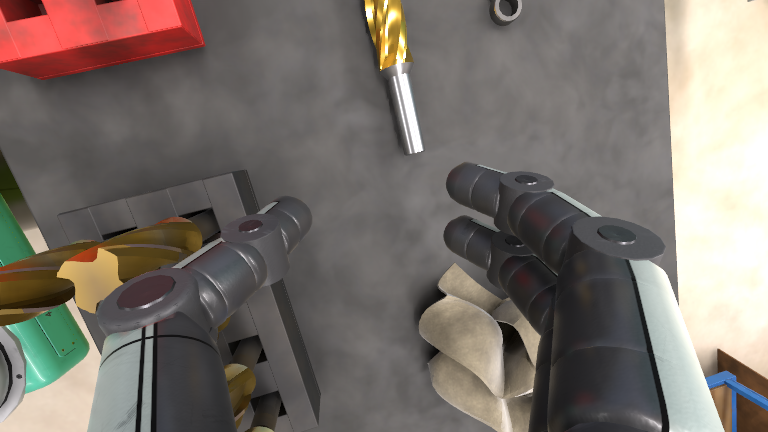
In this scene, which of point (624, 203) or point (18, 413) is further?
point (18, 413)

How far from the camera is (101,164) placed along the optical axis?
0.220 metres

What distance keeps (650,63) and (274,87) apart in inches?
11.76

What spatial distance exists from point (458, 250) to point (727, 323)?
2357 mm

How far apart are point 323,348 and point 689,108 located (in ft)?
6.120

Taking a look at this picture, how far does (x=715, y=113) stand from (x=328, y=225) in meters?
1.954

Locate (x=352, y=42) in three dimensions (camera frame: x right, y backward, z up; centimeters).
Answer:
(-2.2, -22.8, 12.3)

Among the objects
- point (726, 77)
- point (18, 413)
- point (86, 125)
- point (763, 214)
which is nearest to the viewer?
point (86, 125)

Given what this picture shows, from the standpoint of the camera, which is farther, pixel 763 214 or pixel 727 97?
pixel 763 214

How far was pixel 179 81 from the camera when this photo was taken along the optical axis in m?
0.218

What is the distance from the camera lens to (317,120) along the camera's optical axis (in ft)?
0.770

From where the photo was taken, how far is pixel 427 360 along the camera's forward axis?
0.283m

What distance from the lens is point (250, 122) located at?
0.750 ft

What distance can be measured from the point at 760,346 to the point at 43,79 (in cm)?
277.9

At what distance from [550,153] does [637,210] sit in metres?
0.102

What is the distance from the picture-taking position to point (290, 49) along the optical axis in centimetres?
22.4

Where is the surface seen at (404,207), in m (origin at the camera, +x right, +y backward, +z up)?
(0.016, -0.256, 0.007)

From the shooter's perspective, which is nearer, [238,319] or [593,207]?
[238,319]

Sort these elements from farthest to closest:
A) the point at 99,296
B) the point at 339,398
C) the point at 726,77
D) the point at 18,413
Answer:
1. the point at 726,77
2. the point at 18,413
3. the point at 339,398
4. the point at 99,296

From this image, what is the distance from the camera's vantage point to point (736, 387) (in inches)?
54.33

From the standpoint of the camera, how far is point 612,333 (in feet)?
0.159

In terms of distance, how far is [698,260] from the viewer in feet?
5.069

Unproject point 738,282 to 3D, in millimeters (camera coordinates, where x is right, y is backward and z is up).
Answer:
(1767, -1604, -331)
